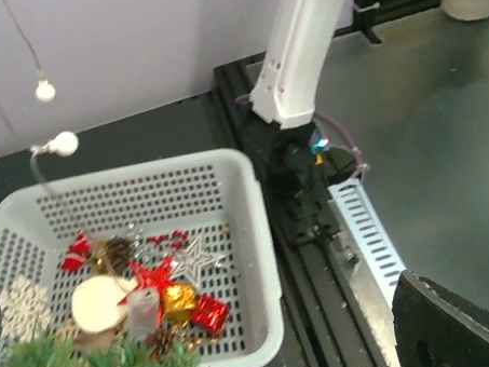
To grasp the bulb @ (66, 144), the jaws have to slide left.
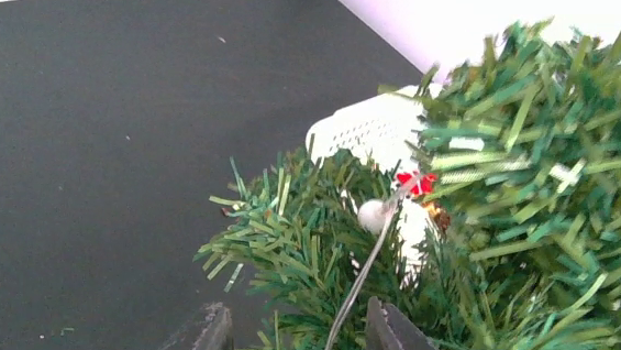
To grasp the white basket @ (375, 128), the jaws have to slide right.
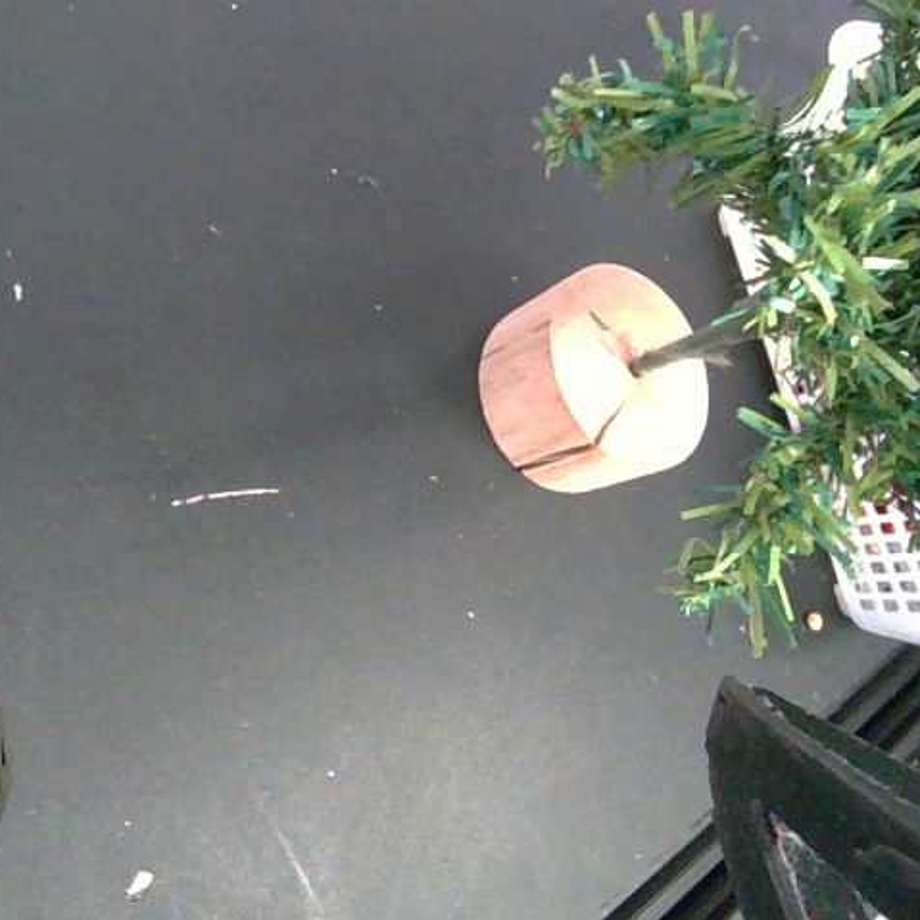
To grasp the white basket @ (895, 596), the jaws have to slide right.
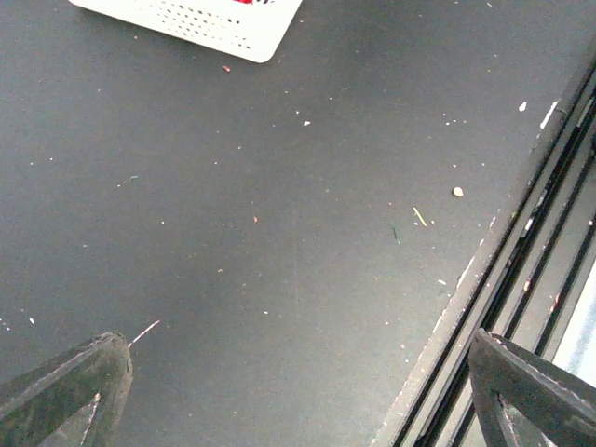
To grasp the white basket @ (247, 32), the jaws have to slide left.
